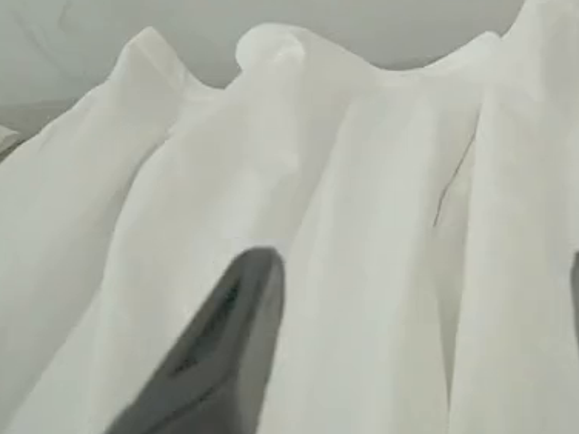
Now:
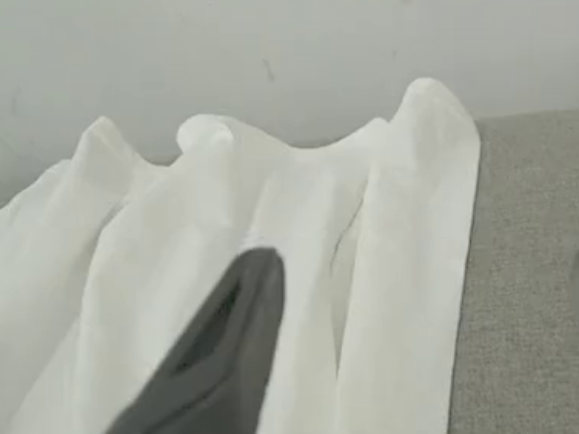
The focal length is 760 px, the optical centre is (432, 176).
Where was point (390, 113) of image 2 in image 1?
[505, 25]
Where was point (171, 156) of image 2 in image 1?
[228, 77]
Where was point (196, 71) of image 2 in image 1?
out of view
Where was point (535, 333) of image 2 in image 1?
out of view
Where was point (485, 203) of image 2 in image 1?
out of view
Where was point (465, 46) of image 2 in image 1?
out of view
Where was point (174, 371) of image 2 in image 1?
on the gripper
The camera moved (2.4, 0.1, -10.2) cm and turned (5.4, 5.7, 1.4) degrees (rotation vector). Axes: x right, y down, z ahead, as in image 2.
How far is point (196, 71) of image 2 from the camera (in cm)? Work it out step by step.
In image 1: out of view, so can't triangulate
Estimated depth ≈ 63.6 cm
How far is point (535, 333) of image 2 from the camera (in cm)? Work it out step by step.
In image 1: out of view, so can't triangulate
Estimated depth ≈ 32.2 cm
